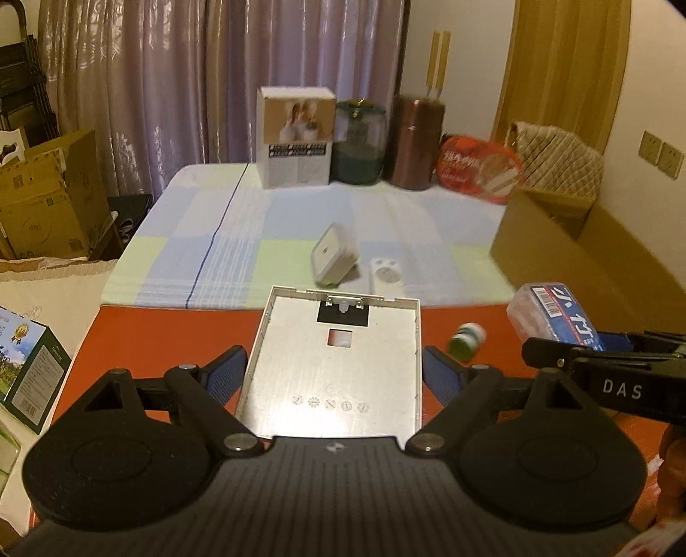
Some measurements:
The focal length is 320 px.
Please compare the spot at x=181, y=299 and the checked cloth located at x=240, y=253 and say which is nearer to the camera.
The spot at x=181, y=299
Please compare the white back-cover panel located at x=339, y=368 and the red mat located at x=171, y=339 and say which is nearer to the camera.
The white back-cover panel
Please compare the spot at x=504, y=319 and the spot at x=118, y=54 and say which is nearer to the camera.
The spot at x=504, y=319
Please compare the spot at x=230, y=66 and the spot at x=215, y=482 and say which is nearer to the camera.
The spot at x=215, y=482
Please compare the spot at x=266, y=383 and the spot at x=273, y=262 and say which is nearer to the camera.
The spot at x=266, y=383
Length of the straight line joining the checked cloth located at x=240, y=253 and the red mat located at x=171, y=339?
0.167 m
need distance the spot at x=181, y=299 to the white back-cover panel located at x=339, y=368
0.280 m
